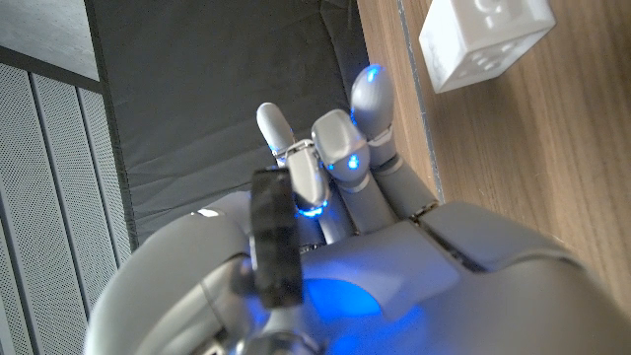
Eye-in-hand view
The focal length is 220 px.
1. Distance of pixel (77,212) from the lens?
A: 115.9 centimetres B: 996.5 centimetres C: 237.5 centimetres D: 486.5 centimetres
A
2. i need the depth for pixel (426,23)
A: 18.3 centimetres B: 29.1 centimetres
A
3. Which one is more distant from the lens: pixel (158,193) or pixel (430,42)?
A: pixel (158,193) B: pixel (430,42)
A
